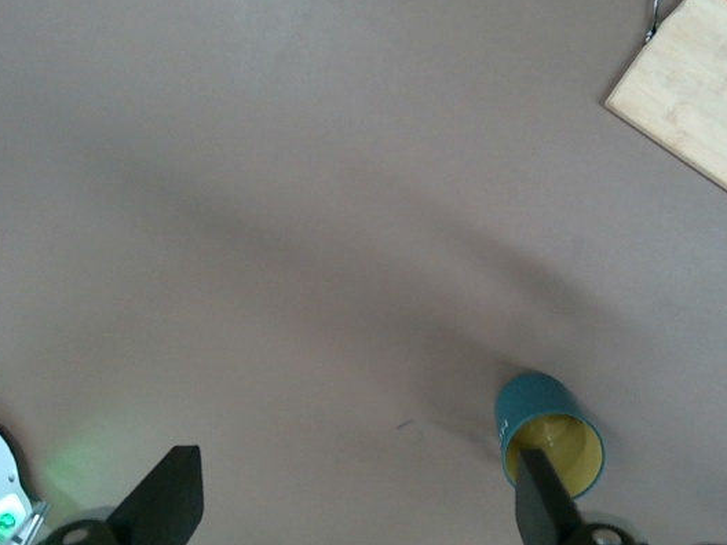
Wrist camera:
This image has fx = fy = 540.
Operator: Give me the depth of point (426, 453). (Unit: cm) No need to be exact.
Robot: 54 cm
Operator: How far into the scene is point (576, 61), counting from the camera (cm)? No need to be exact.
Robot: 46 cm
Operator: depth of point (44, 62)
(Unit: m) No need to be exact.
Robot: 0.53 m
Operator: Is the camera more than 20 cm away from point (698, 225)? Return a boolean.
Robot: True
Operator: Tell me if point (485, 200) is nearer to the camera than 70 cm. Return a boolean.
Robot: True
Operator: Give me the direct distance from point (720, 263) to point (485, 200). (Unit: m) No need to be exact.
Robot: 0.22 m
